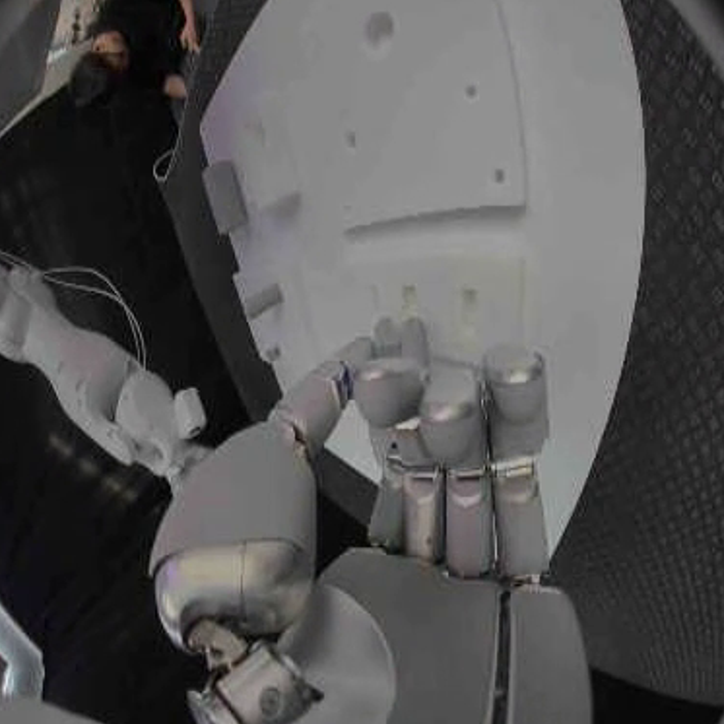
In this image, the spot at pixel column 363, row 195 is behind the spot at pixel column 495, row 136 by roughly 2.2 inches.
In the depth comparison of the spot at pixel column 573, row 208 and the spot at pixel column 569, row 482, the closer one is the spot at pixel column 573, row 208.
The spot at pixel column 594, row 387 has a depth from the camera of 3.7 inches.
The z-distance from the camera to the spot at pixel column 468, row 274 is 4.6 inches.
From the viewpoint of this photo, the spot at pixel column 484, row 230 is 4.3 inches away.
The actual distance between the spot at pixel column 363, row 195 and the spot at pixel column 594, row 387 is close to 5.6 inches.
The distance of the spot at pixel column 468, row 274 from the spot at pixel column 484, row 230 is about 0.7 inches.
